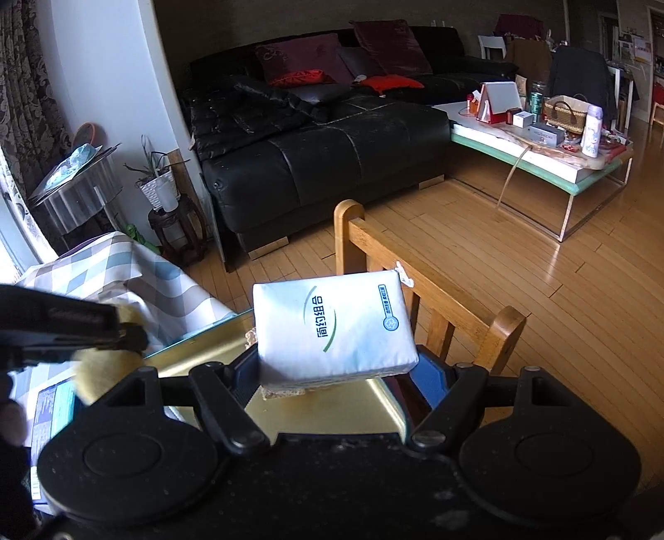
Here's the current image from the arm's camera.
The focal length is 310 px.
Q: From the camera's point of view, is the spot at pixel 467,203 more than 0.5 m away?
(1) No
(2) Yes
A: 2
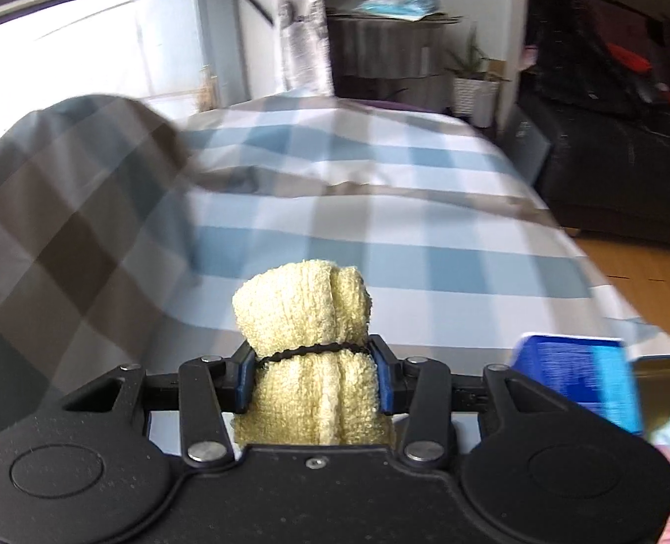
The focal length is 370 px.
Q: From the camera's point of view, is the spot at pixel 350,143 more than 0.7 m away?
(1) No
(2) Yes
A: 1
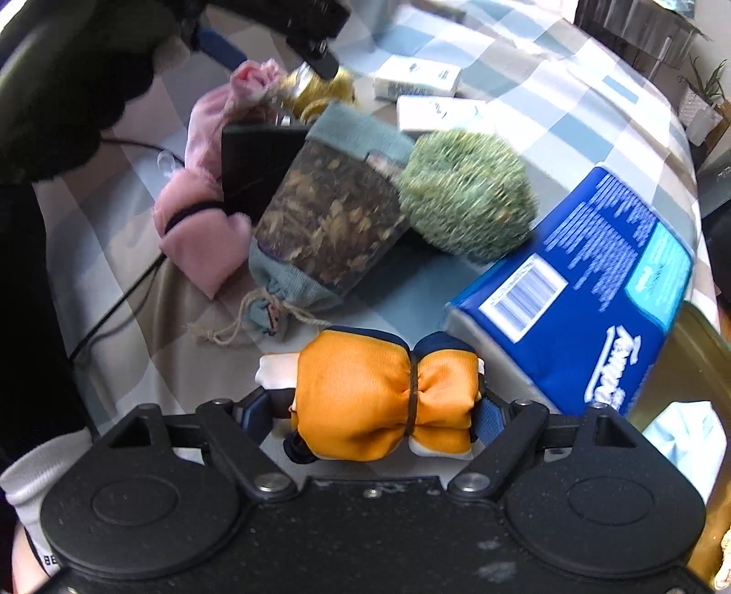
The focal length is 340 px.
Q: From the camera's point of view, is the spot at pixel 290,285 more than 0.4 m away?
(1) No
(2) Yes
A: 1
